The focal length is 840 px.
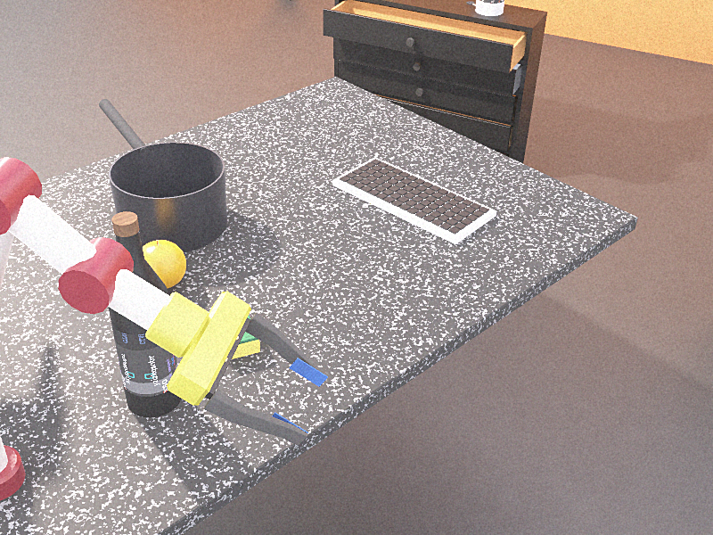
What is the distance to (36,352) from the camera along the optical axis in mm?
1257

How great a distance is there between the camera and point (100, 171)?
1691 millimetres

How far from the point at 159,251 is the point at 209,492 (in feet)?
1.456

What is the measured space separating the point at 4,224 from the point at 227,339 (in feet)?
0.767

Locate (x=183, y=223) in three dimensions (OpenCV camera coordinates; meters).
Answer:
(-0.296, -0.075, 1.437)

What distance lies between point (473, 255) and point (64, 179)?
32.20 inches

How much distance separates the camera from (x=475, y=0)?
2787 millimetres

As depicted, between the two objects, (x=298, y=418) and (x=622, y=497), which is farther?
(x=622, y=497)

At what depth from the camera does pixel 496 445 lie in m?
1.947

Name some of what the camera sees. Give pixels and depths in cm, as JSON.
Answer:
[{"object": "keyboard", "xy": [415, 200], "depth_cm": 160.0}]

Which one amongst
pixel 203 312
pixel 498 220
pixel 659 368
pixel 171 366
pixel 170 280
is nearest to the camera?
pixel 203 312

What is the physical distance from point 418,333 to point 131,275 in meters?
0.591

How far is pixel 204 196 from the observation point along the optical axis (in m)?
1.433

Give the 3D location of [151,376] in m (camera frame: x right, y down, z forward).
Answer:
(-0.271, 0.144, 1.113)

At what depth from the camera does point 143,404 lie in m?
1.141

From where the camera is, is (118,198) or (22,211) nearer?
(22,211)

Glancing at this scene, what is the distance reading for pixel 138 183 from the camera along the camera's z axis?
5.139ft

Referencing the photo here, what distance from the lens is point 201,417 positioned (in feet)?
3.801
